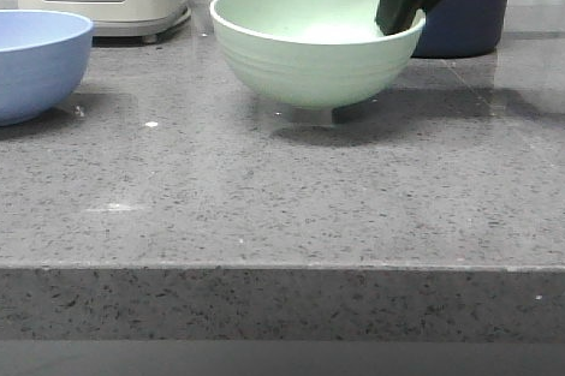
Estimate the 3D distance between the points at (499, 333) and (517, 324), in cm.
0.8
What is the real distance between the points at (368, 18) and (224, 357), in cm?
25.6
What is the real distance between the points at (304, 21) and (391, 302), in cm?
25.2
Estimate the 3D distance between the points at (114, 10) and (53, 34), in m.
0.128
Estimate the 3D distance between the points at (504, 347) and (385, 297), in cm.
8.0
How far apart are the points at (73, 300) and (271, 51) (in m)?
0.164
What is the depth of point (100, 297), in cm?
24.9
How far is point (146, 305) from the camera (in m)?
0.251
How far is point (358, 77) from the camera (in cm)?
33.1
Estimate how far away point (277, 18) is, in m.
0.433
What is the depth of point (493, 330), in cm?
25.5
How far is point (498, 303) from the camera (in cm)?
24.9
